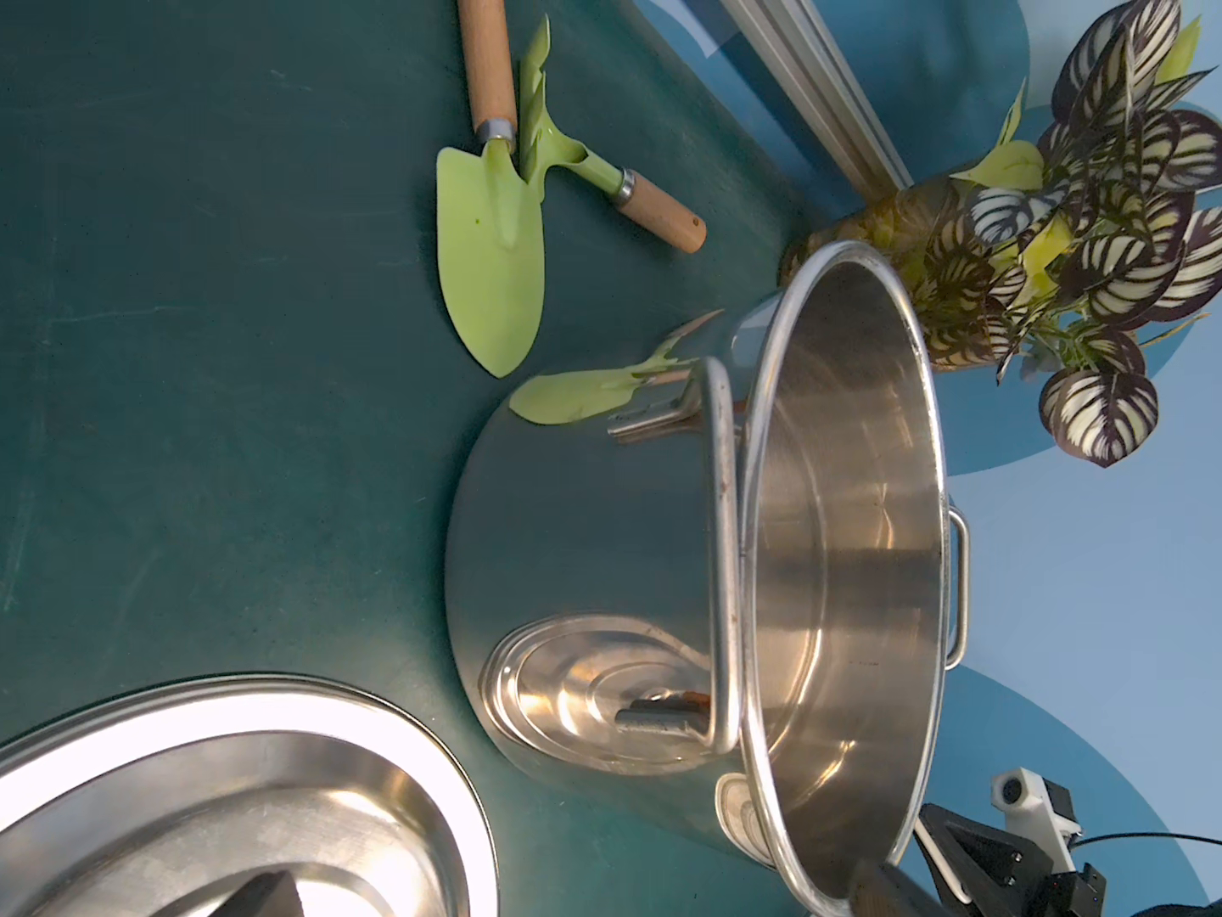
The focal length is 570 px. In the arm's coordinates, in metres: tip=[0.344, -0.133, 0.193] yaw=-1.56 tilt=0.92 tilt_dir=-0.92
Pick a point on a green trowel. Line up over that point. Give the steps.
Green trowel: pixel (490, 255)
Going straight down, the gripper lands at: (241, 676)
Gap right in the picture ≈ 0.111 m
Gap up in the picture ≈ 0.188 m
Picture right, in the arm's axes = (cos(yaw), sin(yaw)) = (cos(-1.56), sin(-1.56)) = (0.011, -1.000)
Picture up, in the arm's axes = (-sin(yaw), cos(yaw)) = (1.000, 0.011)
Move = gap right × picture right + gap up × picture up = 0.111 × (0.011, -1.000) + 0.188 × (1.000, 0.011) = (0.189, -0.109) m
Target = tip + move = (0.344, -0.133) + (0.189, -0.109) = (0.533, -0.242) m
Distance to move = √(0.189² + (-0.109)²) = 0.218 m
Lined up already (within 0.02 m)? 0.218 ≥ 0.02, so no
